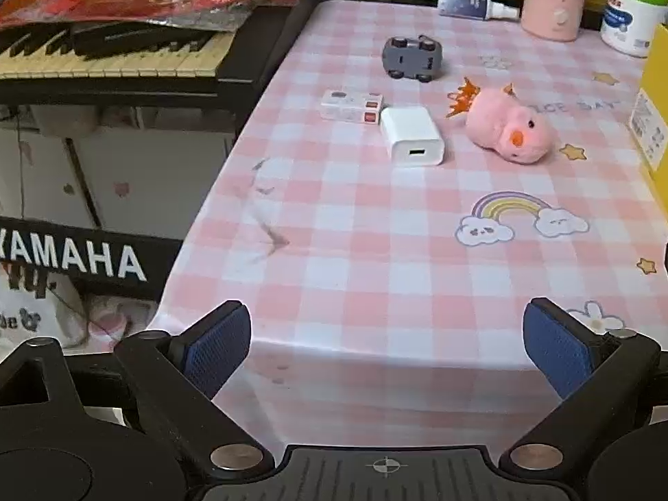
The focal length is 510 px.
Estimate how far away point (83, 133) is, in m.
0.971
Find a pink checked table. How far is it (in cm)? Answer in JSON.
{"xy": [387, 260], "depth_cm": 32.8}
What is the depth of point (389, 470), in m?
0.058
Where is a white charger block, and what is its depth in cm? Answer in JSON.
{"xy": [411, 136], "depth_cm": 39.6}
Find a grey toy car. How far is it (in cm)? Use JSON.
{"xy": [413, 57], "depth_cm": 51.6}
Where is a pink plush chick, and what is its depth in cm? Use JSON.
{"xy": [507, 127], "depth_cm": 40.5}
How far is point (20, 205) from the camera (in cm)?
110.8
